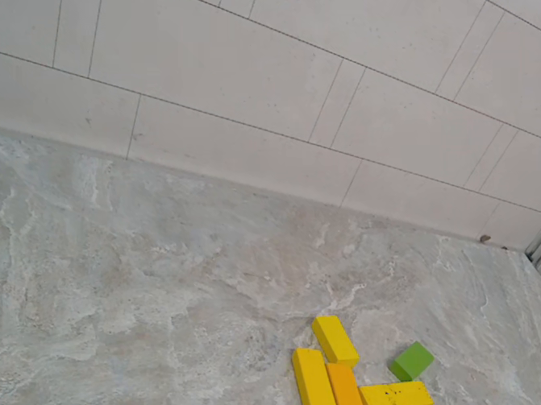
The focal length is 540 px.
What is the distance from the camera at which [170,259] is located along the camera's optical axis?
0.58m

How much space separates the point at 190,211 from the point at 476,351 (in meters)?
0.40

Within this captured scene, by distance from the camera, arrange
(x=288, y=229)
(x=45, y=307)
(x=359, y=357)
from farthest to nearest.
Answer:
(x=288, y=229) > (x=359, y=357) > (x=45, y=307)

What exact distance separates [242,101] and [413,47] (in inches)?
9.32

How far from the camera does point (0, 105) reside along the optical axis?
664 mm

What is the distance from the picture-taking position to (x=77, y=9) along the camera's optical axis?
630 millimetres

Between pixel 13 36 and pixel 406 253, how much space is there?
0.54m

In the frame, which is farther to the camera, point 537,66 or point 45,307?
point 537,66

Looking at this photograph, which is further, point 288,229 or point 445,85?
point 445,85

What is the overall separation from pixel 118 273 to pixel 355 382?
252 mm

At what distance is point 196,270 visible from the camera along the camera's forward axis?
1.908 feet

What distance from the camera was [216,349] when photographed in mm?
504

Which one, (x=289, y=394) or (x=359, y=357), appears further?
(x=359, y=357)

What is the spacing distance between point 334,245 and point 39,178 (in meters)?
0.35

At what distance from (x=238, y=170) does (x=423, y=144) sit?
0.29m

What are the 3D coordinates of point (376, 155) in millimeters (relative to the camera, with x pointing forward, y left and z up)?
(823, -164, 60)

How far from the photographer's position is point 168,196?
0.67 m

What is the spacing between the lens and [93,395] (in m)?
0.42

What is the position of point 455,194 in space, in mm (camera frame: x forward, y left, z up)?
(902, -319, 9)

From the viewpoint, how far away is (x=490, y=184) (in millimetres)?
907

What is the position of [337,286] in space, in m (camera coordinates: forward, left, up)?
(0.659, -0.086, -0.101)

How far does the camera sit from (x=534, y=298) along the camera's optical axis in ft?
2.78

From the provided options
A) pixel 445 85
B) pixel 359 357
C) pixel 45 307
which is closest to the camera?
pixel 45 307
